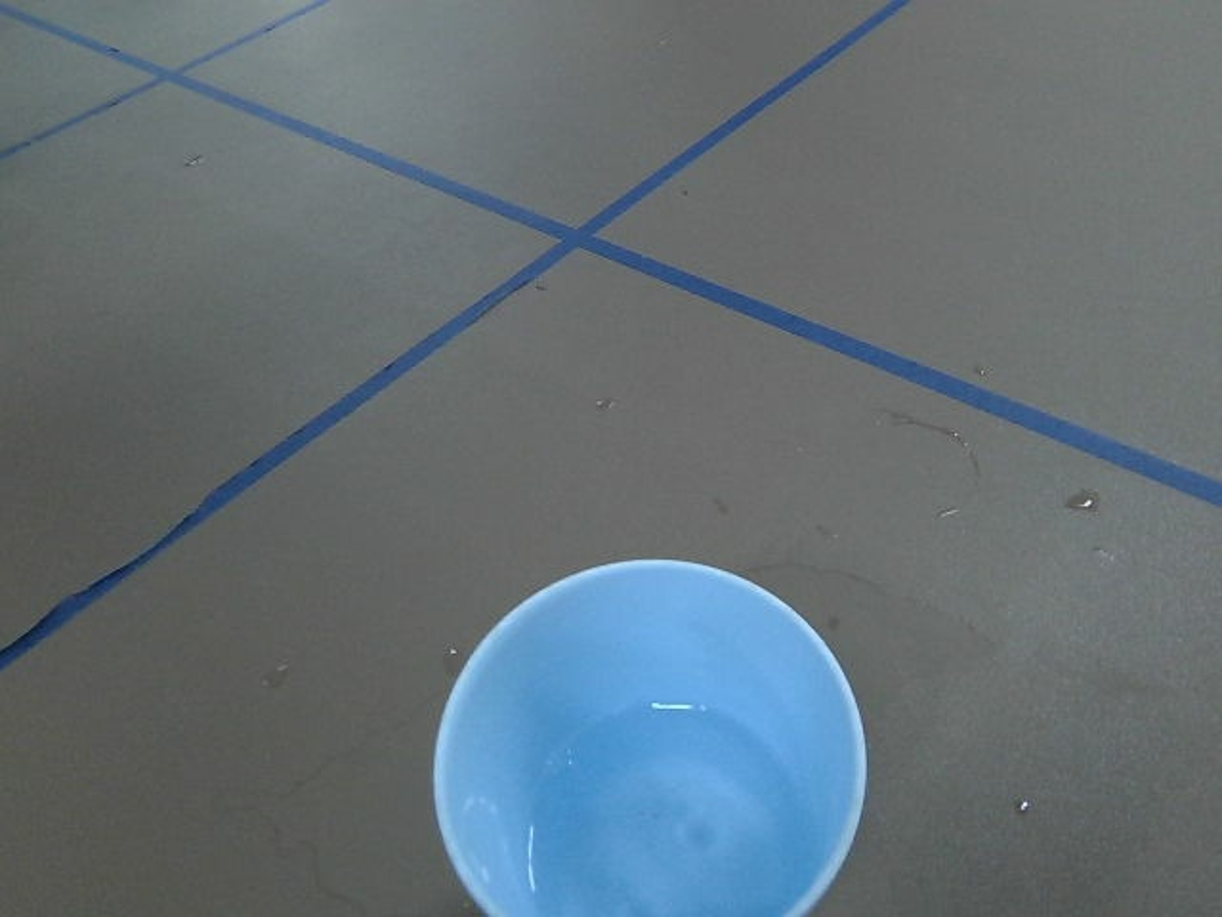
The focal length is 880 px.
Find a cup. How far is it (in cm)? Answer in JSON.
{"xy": [652, 744], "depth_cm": 21.5}
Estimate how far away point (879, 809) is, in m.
0.225
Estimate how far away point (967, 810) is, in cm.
22.2
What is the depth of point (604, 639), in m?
0.193
